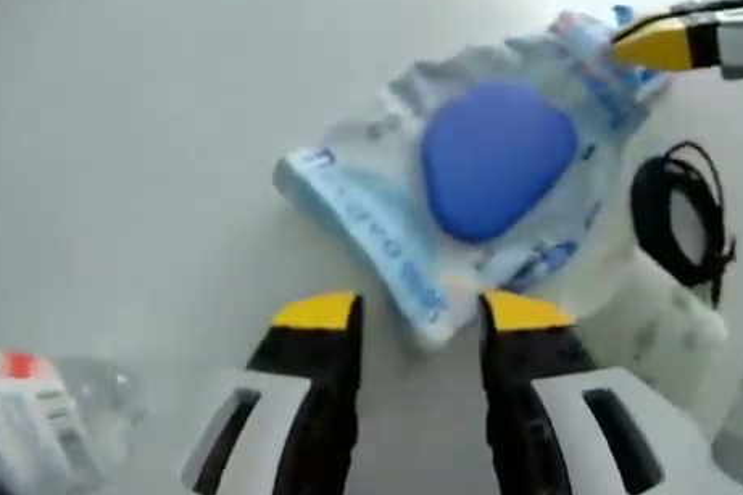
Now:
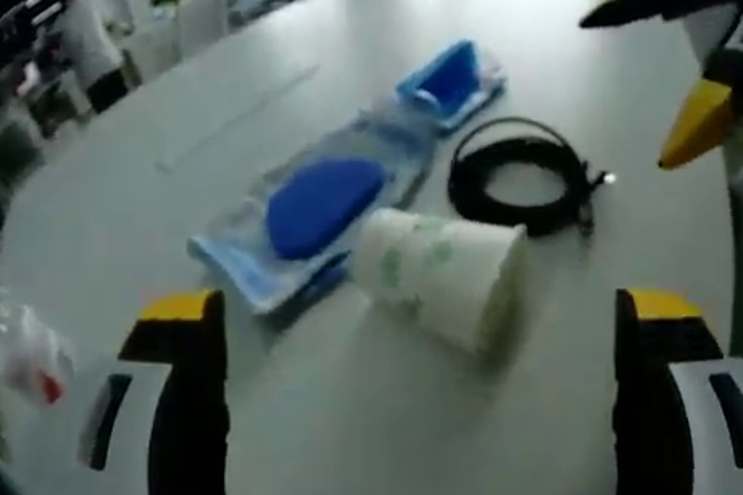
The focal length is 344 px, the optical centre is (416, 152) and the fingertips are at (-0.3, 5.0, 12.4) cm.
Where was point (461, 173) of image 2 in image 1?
[651, 187]
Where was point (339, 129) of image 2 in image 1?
[526, 41]
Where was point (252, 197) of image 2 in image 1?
[394, 97]
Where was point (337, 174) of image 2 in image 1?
[529, 116]
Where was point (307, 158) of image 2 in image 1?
[484, 68]
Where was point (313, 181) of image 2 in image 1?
[497, 111]
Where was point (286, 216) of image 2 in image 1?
[457, 162]
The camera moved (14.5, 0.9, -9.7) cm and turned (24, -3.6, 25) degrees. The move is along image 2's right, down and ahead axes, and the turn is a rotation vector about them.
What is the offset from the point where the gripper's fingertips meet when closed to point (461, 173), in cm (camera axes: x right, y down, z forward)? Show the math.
Same point in image 1: (651, 187)
Lens distortion: too large to triangulate
Depth: about 26.9 cm
Right of the camera = (x - centre x) * depth / focal length = (461 - 416) * 26.9 / 344 = 3.5 cm
Down from the camera = (y - centre y) * depth / focal length = (173 - 152) * 26.9 / 344 = 1.6 cm
From the fingertips = (right, down, depth) - fingertips = (3.5, 1.6, 26.9) - (-0.3, 5.0, 12.4) = (3.8, -3.4, 14.5) cm
Would closing now pinch that exact spot? no
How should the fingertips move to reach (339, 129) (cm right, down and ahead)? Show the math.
Same point in image 1: (526, 41)
Lens distortion: small
Corrected for the turn = (526, 41) rotated by (-24, 3.6, -25) degrees = (517, 145)
Parallax in x = 517 - 339 = 178 px
Pixels from centre = 517 - 416 = 101 px
Depth = (focal length * move right - pixels from centre * move ahead) / parallax = (344 * 14.5 - 101 * (-9.7)) / 178 = (4988 - (-979.7)) / 178 = 5967.7 / 178 = 33.5 cm
Right of the camera: about -7.7 cm
Down from the camera: about -2.2 cm
From the fingertips = (right, down, depth) - fingertips = (-7.7, -2.2, 33.5) - (-0.3, 5.0, 12.4) = (-7.4, -7.2, 21.1) cm
Would closing now pinch that exact spot? no
